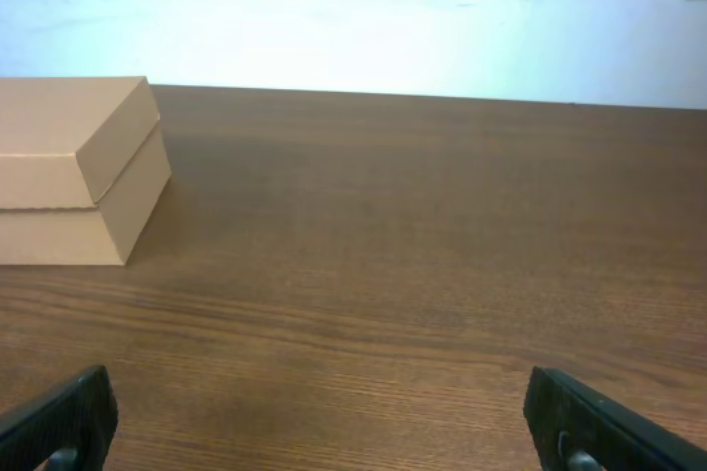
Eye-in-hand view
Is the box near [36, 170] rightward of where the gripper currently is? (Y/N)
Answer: N
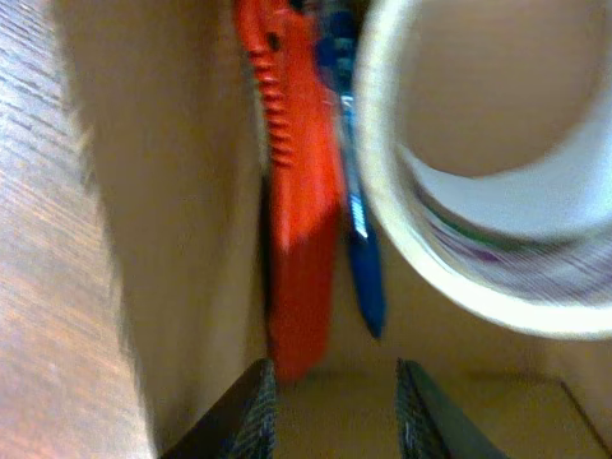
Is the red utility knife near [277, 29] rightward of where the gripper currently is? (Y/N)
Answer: N
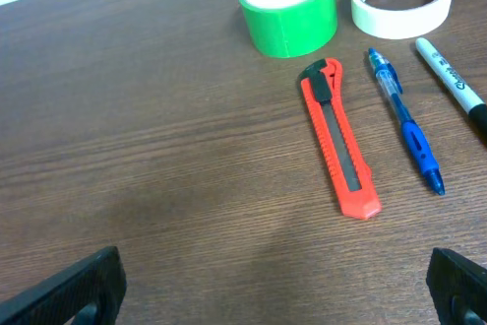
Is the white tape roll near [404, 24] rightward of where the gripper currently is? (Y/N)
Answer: Y
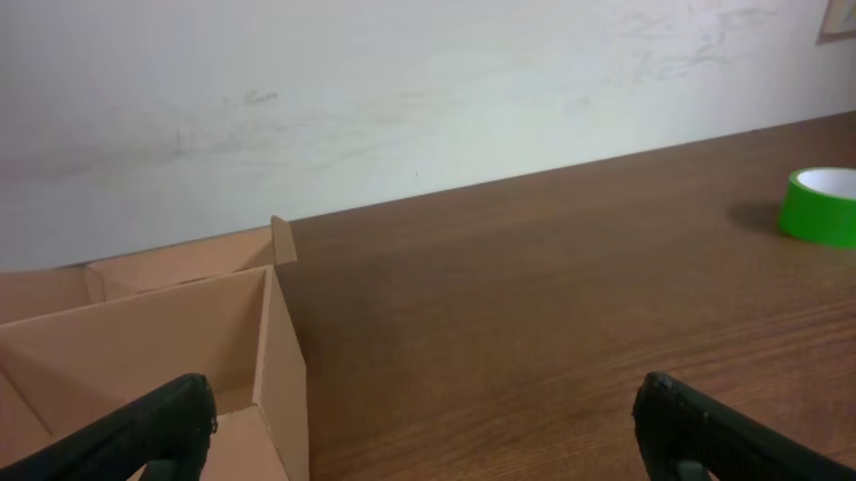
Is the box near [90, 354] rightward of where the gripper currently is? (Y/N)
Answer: N
